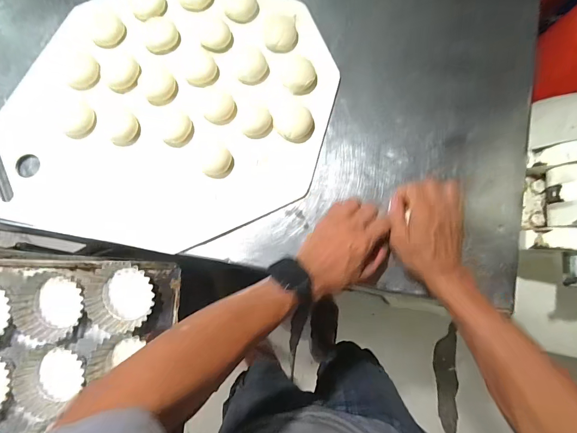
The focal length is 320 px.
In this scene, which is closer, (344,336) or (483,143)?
(483,143)

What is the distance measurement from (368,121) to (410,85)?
0.082 m

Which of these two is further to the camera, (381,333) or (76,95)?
(381,333)

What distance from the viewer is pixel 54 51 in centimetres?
46.1

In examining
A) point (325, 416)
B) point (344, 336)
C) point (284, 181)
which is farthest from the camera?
point (344, 336)

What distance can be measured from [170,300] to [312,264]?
229 millimetres

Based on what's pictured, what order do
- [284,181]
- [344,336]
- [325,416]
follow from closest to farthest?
[284,181], [325,416], [344,336]

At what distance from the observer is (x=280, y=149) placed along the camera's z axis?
449 millimetres

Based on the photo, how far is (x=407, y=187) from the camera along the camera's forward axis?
0.412 meters

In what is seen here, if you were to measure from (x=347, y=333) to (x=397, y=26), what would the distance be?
0.978 m

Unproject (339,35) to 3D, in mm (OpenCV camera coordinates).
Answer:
(78, -277, 492)

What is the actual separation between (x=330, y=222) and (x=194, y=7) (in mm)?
373

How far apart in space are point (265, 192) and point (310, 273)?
0.131m

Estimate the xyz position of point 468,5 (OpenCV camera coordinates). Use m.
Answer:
(0.270, -0.317, 0.485)

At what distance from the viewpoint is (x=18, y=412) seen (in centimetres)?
44.8

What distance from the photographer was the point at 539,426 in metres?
0.282

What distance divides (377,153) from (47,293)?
0.525 m

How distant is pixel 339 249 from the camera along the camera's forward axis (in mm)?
385

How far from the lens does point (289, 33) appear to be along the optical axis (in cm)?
46.2

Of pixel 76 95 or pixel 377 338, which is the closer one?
pixel 76 95

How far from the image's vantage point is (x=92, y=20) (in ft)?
1.537

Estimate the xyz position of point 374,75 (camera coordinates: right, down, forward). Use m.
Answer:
(0.127, -0.207, 0.473)

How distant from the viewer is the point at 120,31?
0.468m
